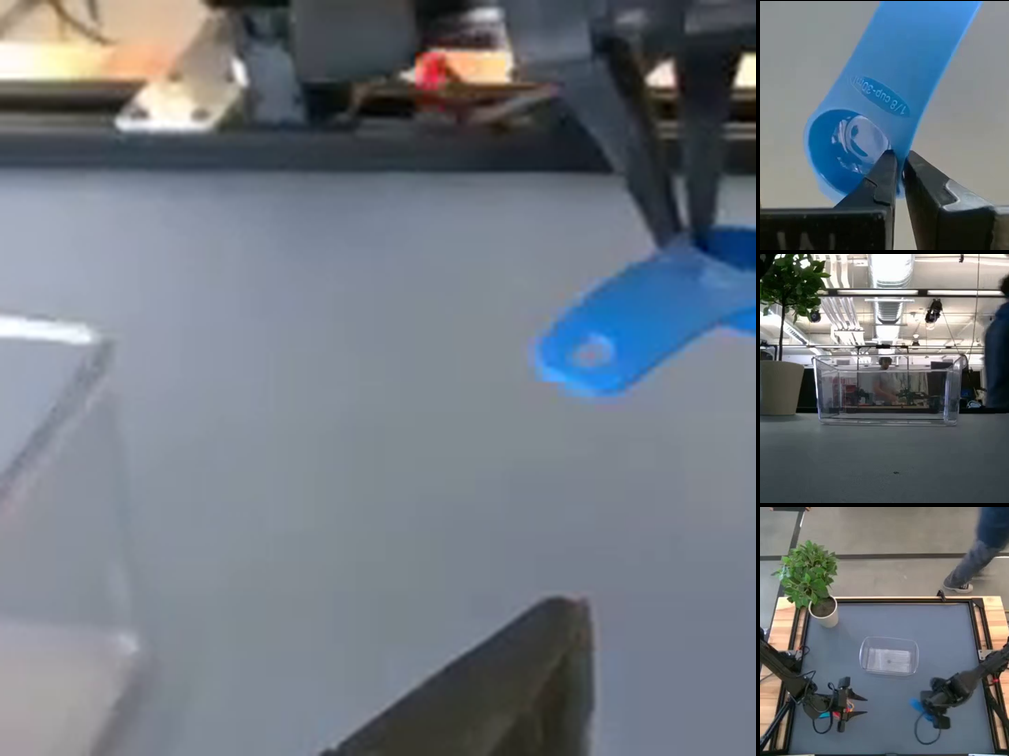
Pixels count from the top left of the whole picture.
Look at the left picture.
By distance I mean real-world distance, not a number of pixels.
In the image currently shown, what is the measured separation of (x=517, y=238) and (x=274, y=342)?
0.427 feet

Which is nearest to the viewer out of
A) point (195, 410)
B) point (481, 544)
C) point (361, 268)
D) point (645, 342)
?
point (645, 342)

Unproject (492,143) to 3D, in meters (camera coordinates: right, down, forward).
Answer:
(0.060, -0.120, 0.636)

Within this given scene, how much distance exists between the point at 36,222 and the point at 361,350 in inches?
7.92

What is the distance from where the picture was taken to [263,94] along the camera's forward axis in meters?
0.66

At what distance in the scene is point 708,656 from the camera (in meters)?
0.34

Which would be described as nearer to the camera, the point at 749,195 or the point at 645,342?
the point at 645,342

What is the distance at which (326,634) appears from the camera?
14.78 inches

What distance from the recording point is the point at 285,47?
641mm

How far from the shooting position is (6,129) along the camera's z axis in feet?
2.27

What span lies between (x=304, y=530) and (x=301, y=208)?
0.796ft

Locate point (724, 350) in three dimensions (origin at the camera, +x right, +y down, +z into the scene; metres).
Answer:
(0.140, -0.012, 0.481)

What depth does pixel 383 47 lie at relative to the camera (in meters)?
0.34

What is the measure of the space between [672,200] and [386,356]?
0.17 meters

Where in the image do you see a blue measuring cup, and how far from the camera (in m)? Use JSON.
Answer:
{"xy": [686, 315], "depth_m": 0.356}

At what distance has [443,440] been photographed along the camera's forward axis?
451 millimetres

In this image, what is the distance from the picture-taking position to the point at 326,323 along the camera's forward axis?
0.53 metres

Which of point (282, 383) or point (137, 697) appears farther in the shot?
point (282, 383)
